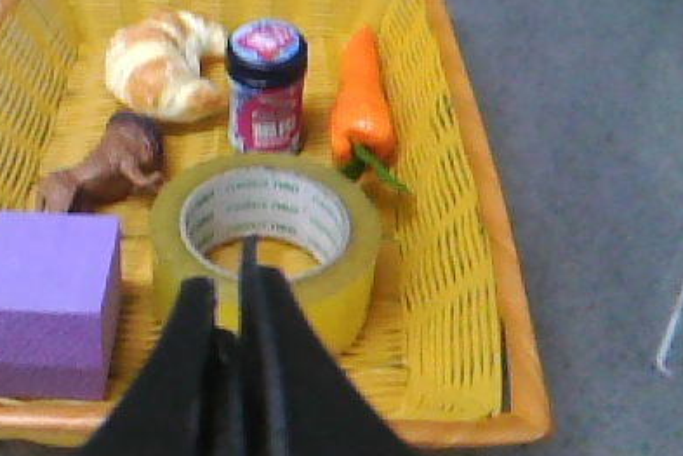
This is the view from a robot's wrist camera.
**Question:** What distance is the croissant from the robot's fingertips? Reply in plain English.
**Answer:** 42.6 centimeters.

**Question:** Which way, and how far, should the hand shift sideways to be centered on the carrot? Reply in plain English.
**Answer:** 7.9 centimeters to the right.

**Question:** The yellow tape roll is on the left or the right of the end effector? Reply in plain English.
**Answer:** Right!

**Question:** How far is the purple block from the end of the gripper fingers? Reply in plain English.
**Answer:** 25.5 centimeters from the fingertips.

**Question:** What forward distance along the gripper's axis separates the fingertips from the yellow basket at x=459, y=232? Reply in plain English.
**Answer:** Around 27.2 centimeters to go.

